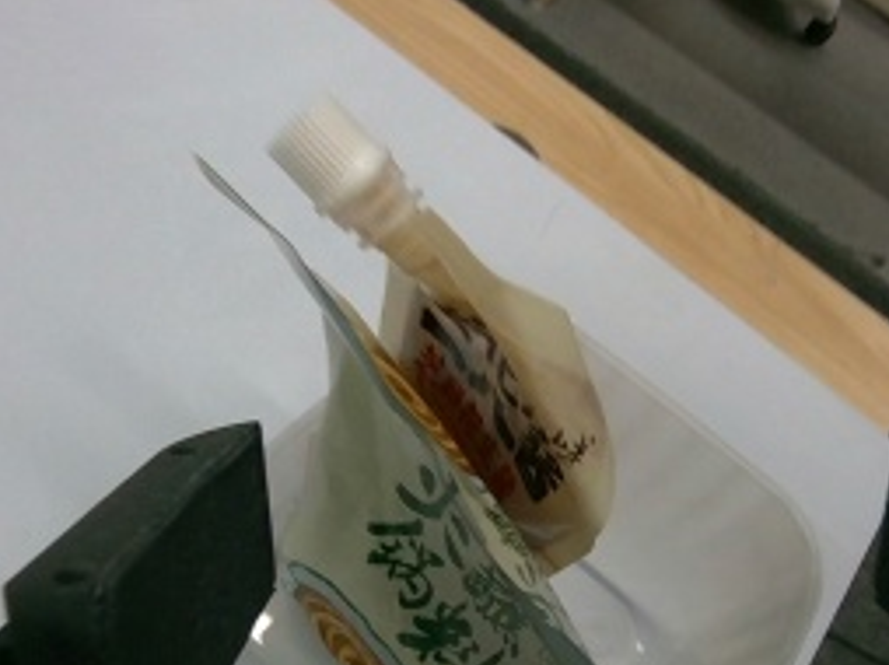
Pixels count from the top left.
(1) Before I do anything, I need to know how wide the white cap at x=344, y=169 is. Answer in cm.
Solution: about 1.6 cm
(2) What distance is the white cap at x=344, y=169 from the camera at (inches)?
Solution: about 5.6 in
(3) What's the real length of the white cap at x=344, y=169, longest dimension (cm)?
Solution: about 2.8 cm
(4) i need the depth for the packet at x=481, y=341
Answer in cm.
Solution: about 14.4 cm
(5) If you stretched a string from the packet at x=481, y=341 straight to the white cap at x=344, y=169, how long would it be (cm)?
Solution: about 4.1 cm
